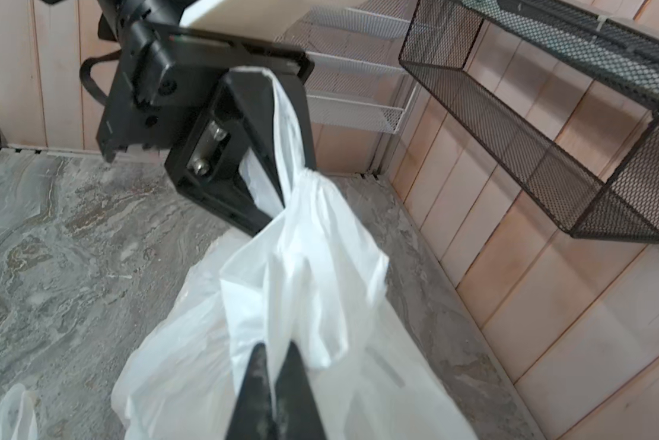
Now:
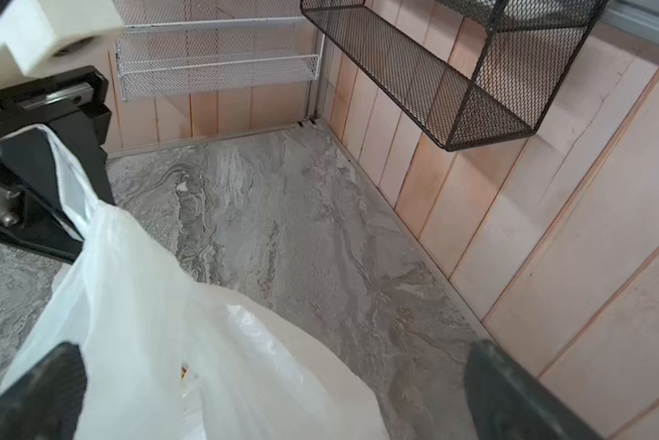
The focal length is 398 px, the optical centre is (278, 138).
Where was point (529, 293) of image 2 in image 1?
[621, 426]
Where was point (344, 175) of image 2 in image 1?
[406, 239]
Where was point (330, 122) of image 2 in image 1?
[394, 181]
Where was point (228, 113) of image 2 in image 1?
hidden
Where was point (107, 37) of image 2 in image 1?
moved
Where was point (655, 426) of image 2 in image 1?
out of view
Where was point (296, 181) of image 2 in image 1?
hidden
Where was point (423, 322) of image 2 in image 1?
[486, 425]
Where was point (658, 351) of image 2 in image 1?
out of view
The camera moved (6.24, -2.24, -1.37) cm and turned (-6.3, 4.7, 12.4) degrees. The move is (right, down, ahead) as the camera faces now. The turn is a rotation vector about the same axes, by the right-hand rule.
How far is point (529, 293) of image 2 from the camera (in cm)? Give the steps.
Same point in image 1: (621, 426)
Lens distortion: small, but non-square pixels can throw off triangulation
Depth ≈ 46.9 cm
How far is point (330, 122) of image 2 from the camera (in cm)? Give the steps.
Same point in image 1: (394, 181)
Lens distortion: small
Corrected for the turn = (394, 181) rotated by (6.3, -4.7, -12.4) degrees = (361, 115)
Shift in x = 361 − 330 = 31 px
Pixels from centre = 361 − 278 = 83 px
Depth = (focal length × move right − pixels from centre × move ahead) / shift = (398 × 6.24 − 83 × (-1.37)) / 31 = (2483.52 − (-113.71)) / 31 = 2597.23 / 31 = 83.8 cm
